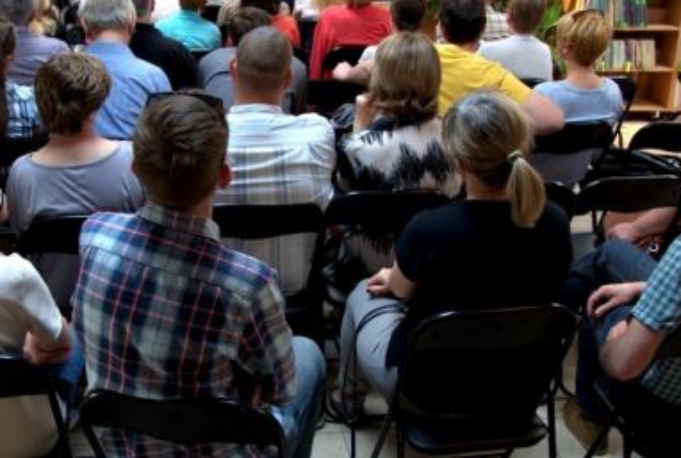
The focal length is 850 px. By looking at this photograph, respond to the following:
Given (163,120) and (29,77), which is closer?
(163,120)

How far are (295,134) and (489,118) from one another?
2.73 ft

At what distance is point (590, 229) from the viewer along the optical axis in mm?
4644

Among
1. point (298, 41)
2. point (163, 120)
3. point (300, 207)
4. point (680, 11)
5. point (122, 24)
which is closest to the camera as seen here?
point (163, 120)

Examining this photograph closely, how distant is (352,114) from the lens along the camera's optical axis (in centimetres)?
371

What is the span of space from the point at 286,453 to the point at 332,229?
1.27 meters

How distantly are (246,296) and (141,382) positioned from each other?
294 mm

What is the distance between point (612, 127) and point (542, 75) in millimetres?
673

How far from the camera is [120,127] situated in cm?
350

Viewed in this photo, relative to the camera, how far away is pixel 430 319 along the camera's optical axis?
6.41 ft

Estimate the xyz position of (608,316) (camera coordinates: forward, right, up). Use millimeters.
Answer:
(2432, 736, -239)

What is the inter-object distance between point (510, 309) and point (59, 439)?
112 cm

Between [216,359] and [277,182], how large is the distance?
1.03m

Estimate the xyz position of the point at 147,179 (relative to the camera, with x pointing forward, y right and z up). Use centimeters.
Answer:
(174, -40, 10)

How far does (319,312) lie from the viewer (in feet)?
9.51

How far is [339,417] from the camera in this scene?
2989 millimetres

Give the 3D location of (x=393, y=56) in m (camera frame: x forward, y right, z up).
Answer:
(2.77, 0.17, 0.56)

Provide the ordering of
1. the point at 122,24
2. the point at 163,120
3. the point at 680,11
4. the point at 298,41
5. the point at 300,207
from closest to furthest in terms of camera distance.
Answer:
the point at 163,120, the point at 300,207, the point at 122,24, the point at 298,41, the point at 680,11

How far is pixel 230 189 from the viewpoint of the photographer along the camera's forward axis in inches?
106

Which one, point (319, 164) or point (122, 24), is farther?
point (122, 24)

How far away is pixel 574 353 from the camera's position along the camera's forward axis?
3597mm

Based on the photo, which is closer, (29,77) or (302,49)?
(29,77)

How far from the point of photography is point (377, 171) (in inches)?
111
